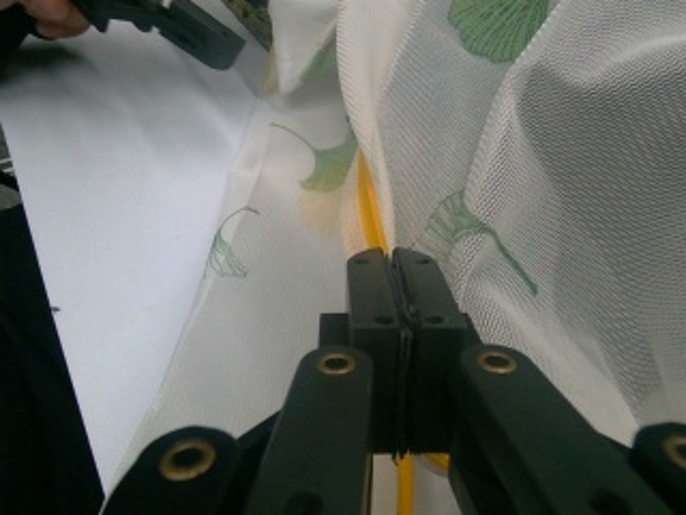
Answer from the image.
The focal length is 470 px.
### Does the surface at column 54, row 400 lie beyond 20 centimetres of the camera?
yep

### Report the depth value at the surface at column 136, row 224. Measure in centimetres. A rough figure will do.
approximately 23 centimetres

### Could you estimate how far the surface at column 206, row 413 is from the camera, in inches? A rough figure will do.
approximately 7 inches

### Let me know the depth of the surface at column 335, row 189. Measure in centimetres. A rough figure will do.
approximately 25 centimetres

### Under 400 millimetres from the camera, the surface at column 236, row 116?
yep

